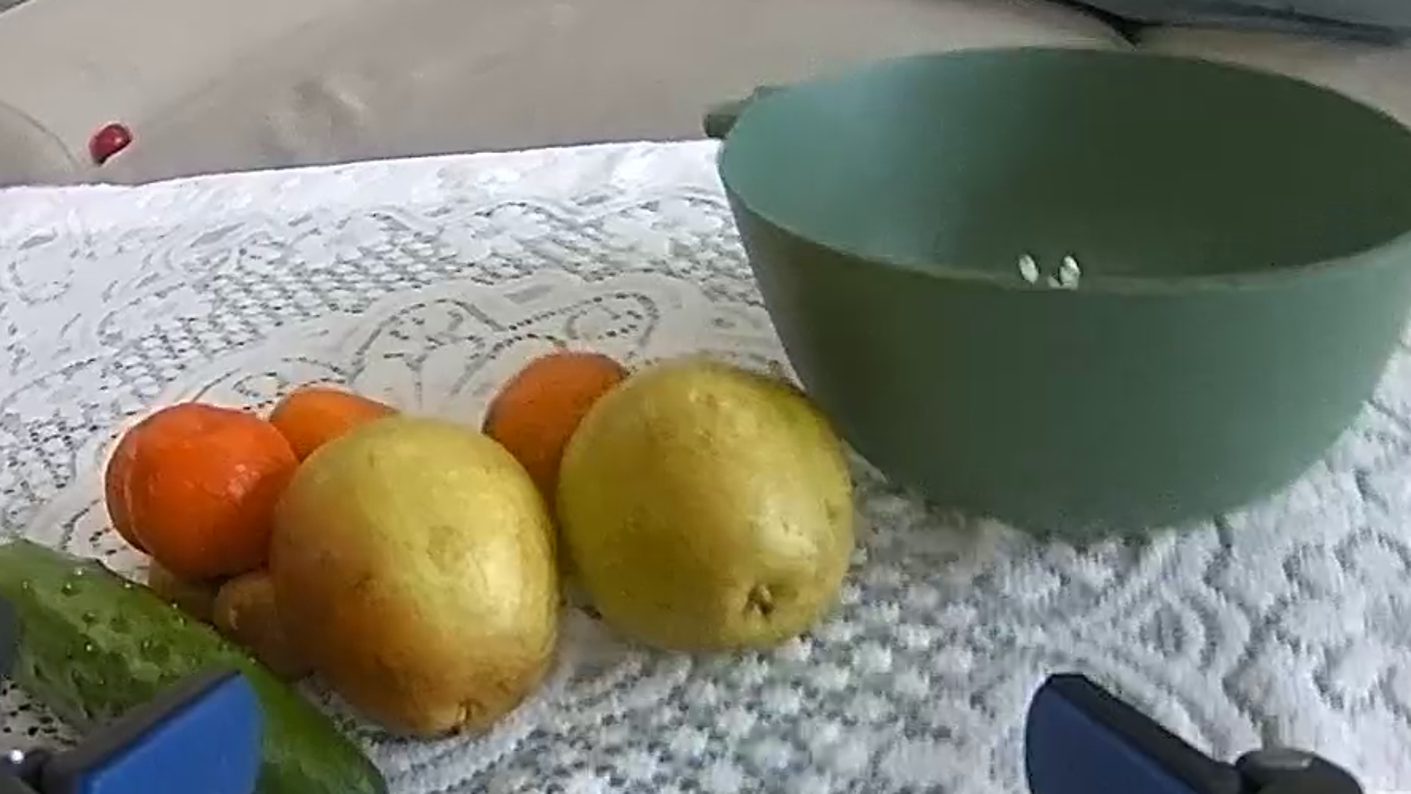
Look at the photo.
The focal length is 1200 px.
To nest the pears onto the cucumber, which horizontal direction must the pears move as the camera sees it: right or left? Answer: Left.
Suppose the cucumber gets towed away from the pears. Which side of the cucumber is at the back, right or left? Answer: Right.
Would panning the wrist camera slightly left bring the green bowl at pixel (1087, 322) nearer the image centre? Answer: No.
